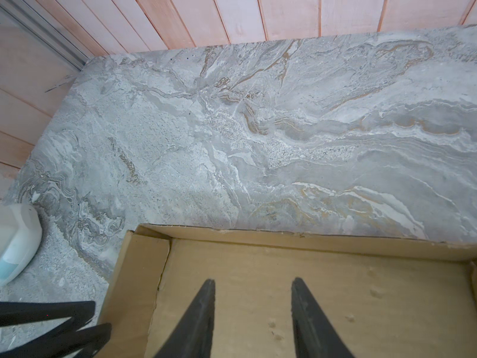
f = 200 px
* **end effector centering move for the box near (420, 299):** Right: 4.9 inches, down: 2.1 inches
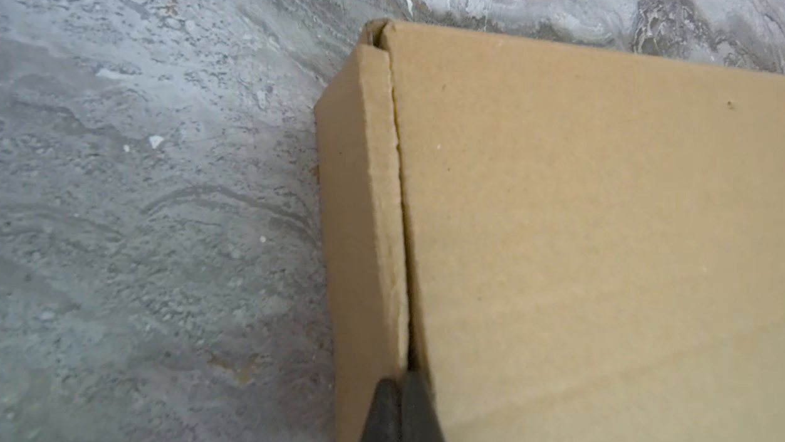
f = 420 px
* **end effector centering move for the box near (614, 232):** Right: 2.8 inches, up: 0.3 inches
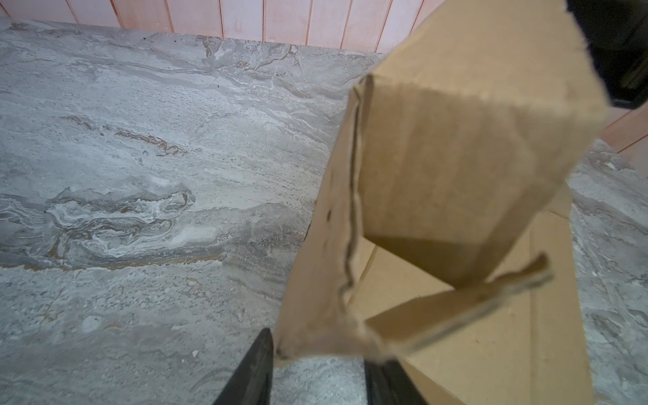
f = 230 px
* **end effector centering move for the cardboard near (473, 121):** Right: 1.4 inches, up: 3.2 inches
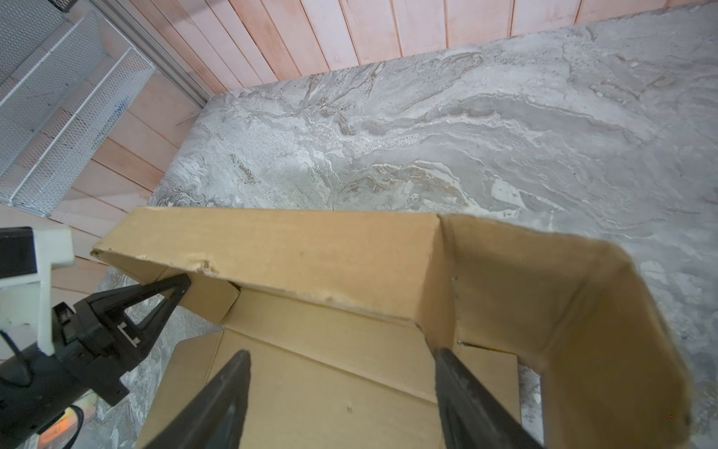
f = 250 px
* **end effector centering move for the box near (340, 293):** Right: 0.0 inches, up: 0.6 inches
